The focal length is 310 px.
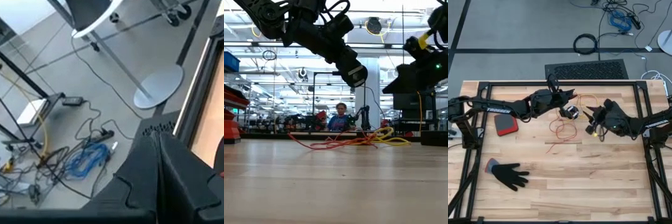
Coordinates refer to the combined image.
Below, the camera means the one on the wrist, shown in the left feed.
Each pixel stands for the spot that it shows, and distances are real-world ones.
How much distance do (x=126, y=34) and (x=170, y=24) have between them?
0.648 m

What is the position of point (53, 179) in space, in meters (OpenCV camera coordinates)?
(-0.396, 0.455, 2.119)

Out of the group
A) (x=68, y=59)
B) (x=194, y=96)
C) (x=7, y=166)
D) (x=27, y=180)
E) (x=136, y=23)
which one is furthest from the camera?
(x=68, y=59)

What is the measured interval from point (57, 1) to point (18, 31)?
2.790 m

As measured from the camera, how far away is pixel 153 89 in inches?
79.78

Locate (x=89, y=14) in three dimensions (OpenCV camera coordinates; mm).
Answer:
(-121, -543, 1683)

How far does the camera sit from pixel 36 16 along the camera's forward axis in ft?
18.648

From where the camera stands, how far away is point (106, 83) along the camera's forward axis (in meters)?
2.611

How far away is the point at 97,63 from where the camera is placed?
307.1 centimetres

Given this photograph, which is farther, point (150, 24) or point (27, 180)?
point (150, 24)

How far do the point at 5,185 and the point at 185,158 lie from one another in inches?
99.75

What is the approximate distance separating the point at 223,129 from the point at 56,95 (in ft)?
8.277

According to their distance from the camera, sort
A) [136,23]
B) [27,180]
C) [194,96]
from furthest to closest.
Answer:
[136,23], [27,180], [194,96]

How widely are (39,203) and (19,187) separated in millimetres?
341

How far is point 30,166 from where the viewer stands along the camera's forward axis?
8.170ft

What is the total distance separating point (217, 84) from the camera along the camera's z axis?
46.4 cm

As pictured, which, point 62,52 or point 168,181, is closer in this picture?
point 168,181

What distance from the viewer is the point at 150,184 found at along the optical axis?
68 mm

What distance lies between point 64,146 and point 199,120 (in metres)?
1.969

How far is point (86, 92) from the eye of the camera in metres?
2.752

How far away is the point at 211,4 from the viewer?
7.685ft

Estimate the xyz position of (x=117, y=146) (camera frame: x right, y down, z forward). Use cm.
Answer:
(3.5, 20.9, 188.7)

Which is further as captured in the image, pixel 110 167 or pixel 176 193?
pixel 110 167
